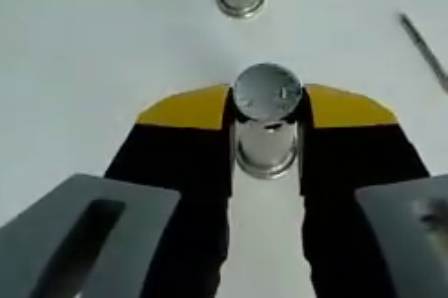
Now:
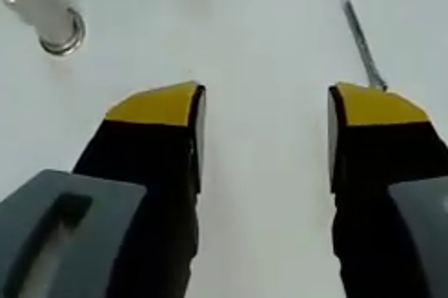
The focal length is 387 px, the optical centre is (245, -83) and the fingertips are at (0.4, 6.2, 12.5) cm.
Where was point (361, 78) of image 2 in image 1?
[429, 83]
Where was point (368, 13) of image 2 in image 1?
[425, 19]
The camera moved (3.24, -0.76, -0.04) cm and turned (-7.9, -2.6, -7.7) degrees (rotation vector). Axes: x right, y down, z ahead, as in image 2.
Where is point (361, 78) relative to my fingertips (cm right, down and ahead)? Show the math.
Match in image 1: (429, 83)
Lens distortion: too large to triangulate
Estimated depth ~ 17.0 cm
Right of the camera ~ 5.6 cm
Down from the camera ~ 7.8 cm
Offset = (right, down, depth) - fingertips = (5.6, 7.8, 17.0) - (0.4, 6.2, 12.5) = (5.2, 1.6, 4.5) cm
Is that point where the fingertips would close? no
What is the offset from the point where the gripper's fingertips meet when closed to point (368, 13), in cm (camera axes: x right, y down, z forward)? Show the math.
Match in image 1: (425, 19)
Lens distortion: too large to triangulate
Estimated depth ~ 19.2 cm
Right of the camera ~ 6.5 cm
Down from the camera ~ 5.1 cm
Offset = (right, down, depth) - fingertips = (6.5, 5.1, 19.2) - (0.4, 6.2, 12.5) = (6.1, -1.1, 6.7) cm
Is that point where the fingertips would close? no
